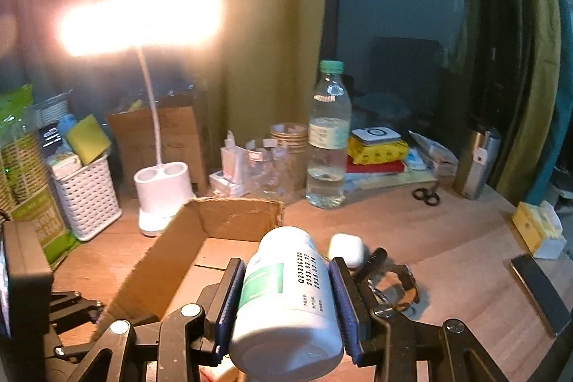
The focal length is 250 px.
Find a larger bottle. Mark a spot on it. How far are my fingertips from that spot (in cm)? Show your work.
Where the fingertips would meet: at (287, 267), depth ≈ 12.9 cm
Larger bottle: at (330, 114), depth ≈ 33.3 cm
Ahead = object depth − fingertip depth = 33.3 − 12.9 = 20.4 cm
Right of the fingertips ≈ 6.3 cm
Down from the fingertips ≈ -15.5 cm
Distance = √(ahead² + right² + down²) = √(20.4² + 6.3² + (-15.5)²) = 26.4 cm
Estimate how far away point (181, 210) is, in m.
0.29
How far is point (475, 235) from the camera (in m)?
0.34
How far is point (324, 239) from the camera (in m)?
0.35
